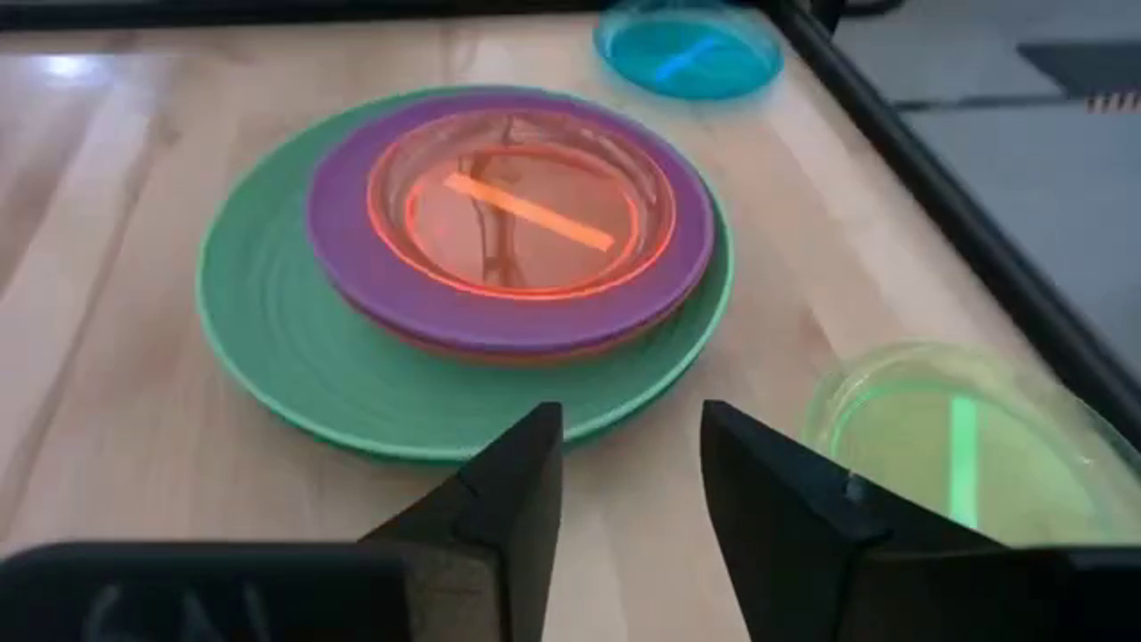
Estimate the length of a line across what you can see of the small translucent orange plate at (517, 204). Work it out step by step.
Physical size ~ 15.0 cm
Edge pixels: (369, 204), (674, 204)
Apparent size = 674 - 369 = 305 px
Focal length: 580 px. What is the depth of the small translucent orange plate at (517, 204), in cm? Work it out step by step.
Distance from the camera = focal length * physical size / apparent size = 580 * 15.0 / 305 = 28.5 cm
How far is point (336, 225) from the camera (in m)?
0.260
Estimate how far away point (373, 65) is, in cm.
44.7
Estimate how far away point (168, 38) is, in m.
0.457
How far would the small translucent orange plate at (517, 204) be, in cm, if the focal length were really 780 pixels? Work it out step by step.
Distance from the camera = focal length * physical size / apparent size = 780 * 15.0 / 305 = 38.4 cm
